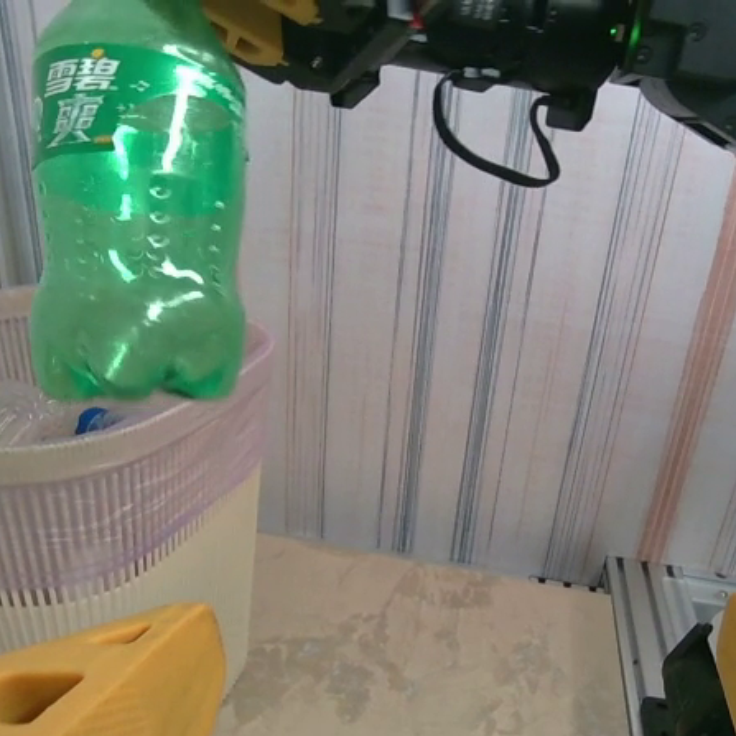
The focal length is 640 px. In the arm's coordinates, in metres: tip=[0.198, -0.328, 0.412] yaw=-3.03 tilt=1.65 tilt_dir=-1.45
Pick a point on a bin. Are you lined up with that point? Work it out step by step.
Bin: pixel (104, 494)
Going straight down, the gripper lands: below the picture
Offset right in the picture ≈ -0.175 m
Offset up in the picture ≈ 0.212 m
Picture right, in the arm's axes = (cos(yaw), sin(yaw)) = (cos(-3.03), sin(-3.03)) = (-0.994, -0.111)
Picture up, in the arm's axes = (-sin(yaw), cos(yaw)) = (0.111, -0.994)
Move = offset right × picture right + offset up × picture up = -0.175 × (-0.994, -0.111) + 0.212 × (0.111, -0.994) = (0.197, -0.191) m
New position = tip + move = (0.198, -0.328) + (0.197, -0.191) = (0.395, -0.519) m
Distance to move = √(0.197² + (-0.191)²) = 0.274 m
Lined up (within 0.02 m)? 0.274 ≥ 0.02, so no
